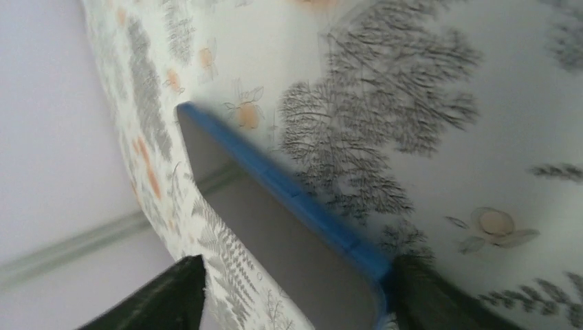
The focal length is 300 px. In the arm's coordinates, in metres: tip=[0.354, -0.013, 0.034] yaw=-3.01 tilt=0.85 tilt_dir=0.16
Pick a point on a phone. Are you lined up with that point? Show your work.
Phone: pixel (275, 227)
Spot straight below the gripper: (332, 248)
Offset right in the picture: about -0.036 m
Offset up in the picture: about -0.011 m, after correcting for the viewing angle (in raw pixels, the point is above the landing spot)
Picture right, in the arm's axes = (cos(yaw), sin(yaw)) = (cos(-3.01), sin(-3.01)) = (-0.991, -0.131)
Picture up, in the arm's axes = (-sin(yaw), cos(yaw)) = (0.131, -0.991)
Move = offset right * picture right + offset up * picture up = -0.036 * (-0.991, -0.131) + (-0.011) * (0.131, -0.991) = (0.034, 0.016) m
New position = tip + move = (0.354, -0.013) + (0.034, 0.016) = (0.388, 0.003) m
Distance to move = sqrt(0.034^2 + 0.016^2) = 0.038 m
Lined up (within 0.02 m)? 0.038 >= 0.02, so no
